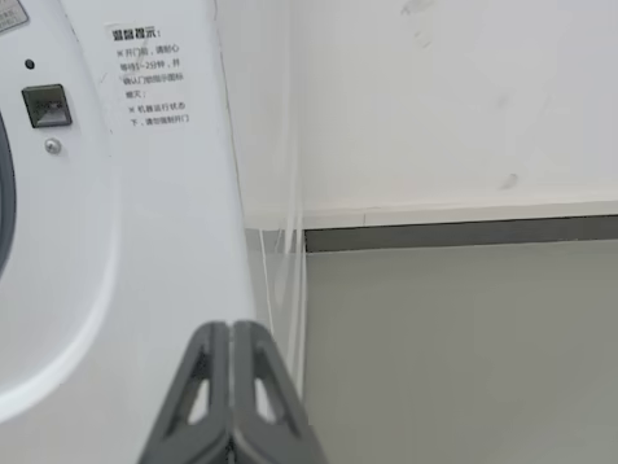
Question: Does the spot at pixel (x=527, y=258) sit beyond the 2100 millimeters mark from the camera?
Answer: nope

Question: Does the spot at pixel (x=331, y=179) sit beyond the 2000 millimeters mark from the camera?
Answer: nope

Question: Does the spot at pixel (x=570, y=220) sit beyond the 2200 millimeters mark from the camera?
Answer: nope

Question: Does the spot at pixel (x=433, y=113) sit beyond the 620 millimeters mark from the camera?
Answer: yep

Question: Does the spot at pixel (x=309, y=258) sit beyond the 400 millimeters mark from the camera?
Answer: yep

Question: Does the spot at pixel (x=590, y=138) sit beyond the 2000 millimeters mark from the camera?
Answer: nope

